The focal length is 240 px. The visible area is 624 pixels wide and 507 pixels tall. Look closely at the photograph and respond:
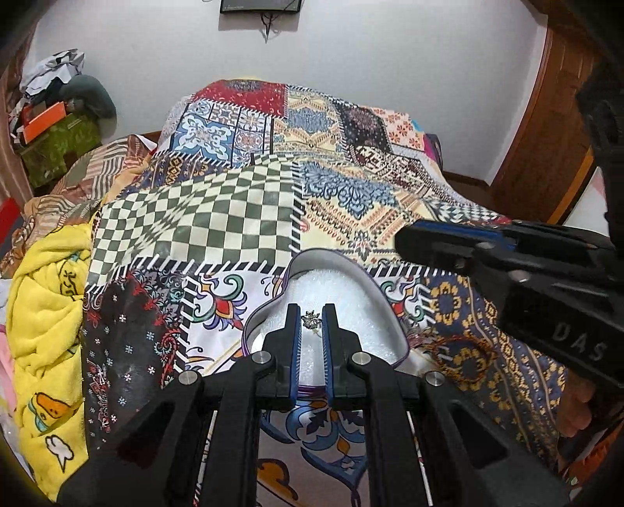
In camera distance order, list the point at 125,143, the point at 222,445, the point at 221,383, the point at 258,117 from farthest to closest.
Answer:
the point at 125,143 → the point at 258,117 → the point at 221,383 → the point at 222,445

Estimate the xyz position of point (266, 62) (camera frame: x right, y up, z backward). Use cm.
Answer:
(-25.3, 101.9, -98.1)

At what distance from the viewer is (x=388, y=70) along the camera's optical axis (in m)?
1.073

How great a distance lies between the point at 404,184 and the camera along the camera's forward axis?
19.16 inches

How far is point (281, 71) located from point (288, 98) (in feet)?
2.421

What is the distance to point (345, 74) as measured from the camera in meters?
1.089

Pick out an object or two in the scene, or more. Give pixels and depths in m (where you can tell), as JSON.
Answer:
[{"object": "patchwork bedspread", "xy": [218, 218], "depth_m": 0.191}, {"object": "heart-shaped box", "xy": [353, 273], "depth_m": 0.174}, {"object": "small silver ring", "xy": [312, 322]}]

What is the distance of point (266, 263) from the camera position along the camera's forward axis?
7.45 inches

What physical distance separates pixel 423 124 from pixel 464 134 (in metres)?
0.420

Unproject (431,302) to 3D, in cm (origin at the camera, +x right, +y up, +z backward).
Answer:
(11.1, -4.8, -20.1)

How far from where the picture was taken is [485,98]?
1177 mm

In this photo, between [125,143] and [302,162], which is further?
[125,143]

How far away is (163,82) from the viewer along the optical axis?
0.902 meters

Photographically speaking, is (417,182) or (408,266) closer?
(408,266)

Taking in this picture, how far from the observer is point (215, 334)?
14.6 cm

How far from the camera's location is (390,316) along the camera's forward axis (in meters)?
0.149

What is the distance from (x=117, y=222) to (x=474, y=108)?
205.2 centimetres
